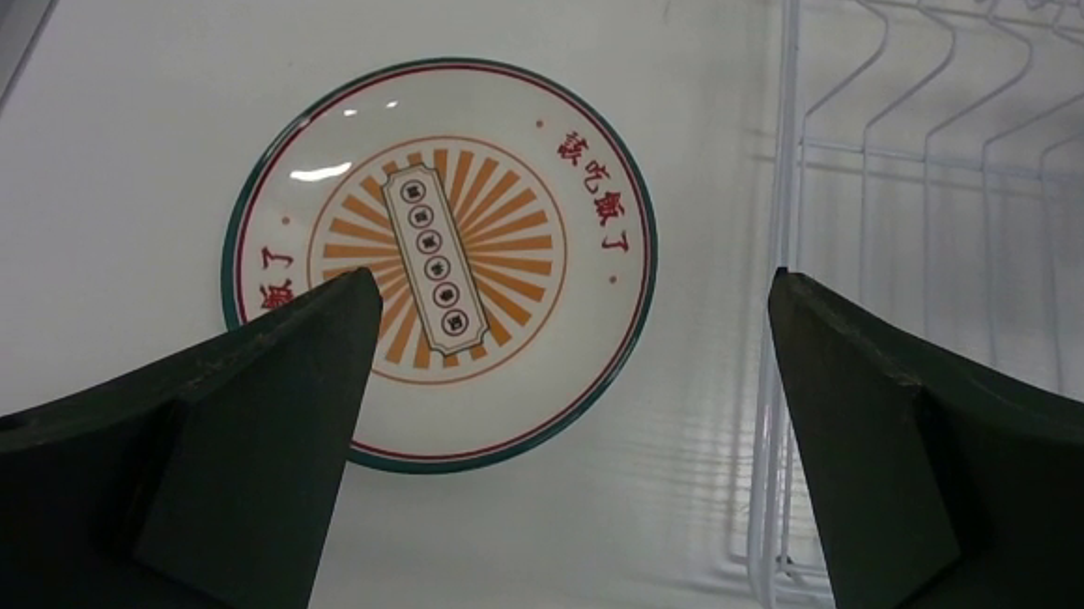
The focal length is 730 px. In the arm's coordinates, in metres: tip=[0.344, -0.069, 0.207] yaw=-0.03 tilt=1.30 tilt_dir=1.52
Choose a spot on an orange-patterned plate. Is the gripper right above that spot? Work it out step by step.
Orange-patterned plate: at (490, 198)
Going straight down, the gripper lands at: (562, 418)
Gap right in the image ≈ -0.037 m
Gap up in the image ≈ 0.108 m
Image right, in the arm's axes = (cos(yaw), sin(yaw)) = (cos(-0.03), sin(-0.03)) = (1.000, -0.030)
Image up, in the arm's axes = (-sin(yaw), cos(yaw)) = (0.030, 1.000)
Move = gap right * image right + gap up * image up = -0.037 * (1.000, -0.030) + 0.108 * (0.030, 1.000) = (-0.034, 0.109) m
Goal = tip + move = (0.344, -0.069) + (-0.034, 0.109) = (0.310, 0.040) m
Length of the move = sqrt((-0.034)^2 + 0.109^2) = 0.114 m
Lined up (within 0.02 m)? 0.114 >= 0.02, so no
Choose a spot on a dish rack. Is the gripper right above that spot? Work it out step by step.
Dish rack: at (984, 170)
Going straight down, the gripper lands at: (562, 418)
Gap right in the image ≈ 0.222 m
Gap up in the image ≈ 0.128 m
Image right, in the arm's axes = (cos(yaw), sin(yaw)) = (cos(-0.03), sin(-0.03)) = (1.000, -0.030)
Image up, in the arm's axes = (-sin(yaw), cos(yaw)) = (0.030, 1.000)
Move = gap right * image right + gap up * image up = 0.222 * (1.000, -0.030) + 0.128 * (0.030, 1.000) = (0.226, 0.121) m
Goal = tip + move = (0.344, -0.069) + (0.226, 0.121) = (0.570, 0.052) m
Length of the move = sqrt(0.226^2 + 0.121^2) = 0.256 m
Lined up (within 0.02 m)? 0.256 >= 0.02, so no
